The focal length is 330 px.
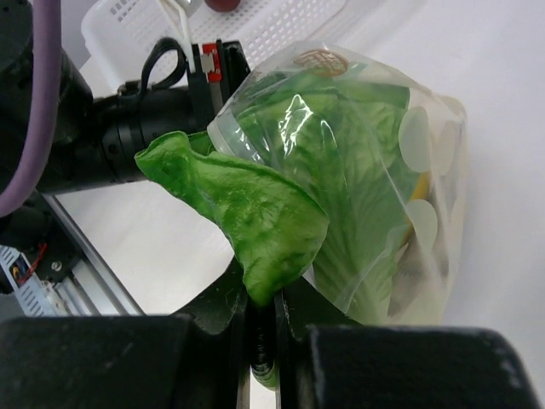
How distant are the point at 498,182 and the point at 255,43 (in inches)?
11.62

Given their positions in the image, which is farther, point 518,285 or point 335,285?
point 518,285

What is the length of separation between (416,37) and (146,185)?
0.40 meters

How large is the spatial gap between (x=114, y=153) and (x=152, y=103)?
37 millimetres

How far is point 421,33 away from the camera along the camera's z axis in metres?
0.40

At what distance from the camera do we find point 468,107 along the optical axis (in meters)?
0.35

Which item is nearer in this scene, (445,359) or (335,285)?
(445,359)

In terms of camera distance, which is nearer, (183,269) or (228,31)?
(183,269)

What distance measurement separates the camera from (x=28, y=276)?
0.49m

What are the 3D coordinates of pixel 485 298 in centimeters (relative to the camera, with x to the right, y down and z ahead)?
(18.4, 7.9, 28.4)

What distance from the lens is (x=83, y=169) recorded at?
19.8 cm

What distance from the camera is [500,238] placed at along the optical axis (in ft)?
0.97

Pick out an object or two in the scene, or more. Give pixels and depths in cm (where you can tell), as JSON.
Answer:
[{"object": "bag", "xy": [416, 179]}, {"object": "green lettuce leaf", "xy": [246, 205], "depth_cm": 8.6}]

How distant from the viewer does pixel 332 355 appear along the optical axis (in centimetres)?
3.1

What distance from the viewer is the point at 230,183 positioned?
8.7 centimetres

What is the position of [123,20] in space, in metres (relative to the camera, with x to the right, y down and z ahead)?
(-0.229, -0.285, 0.505)

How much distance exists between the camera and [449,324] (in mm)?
288

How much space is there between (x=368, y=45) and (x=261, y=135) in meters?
0.38
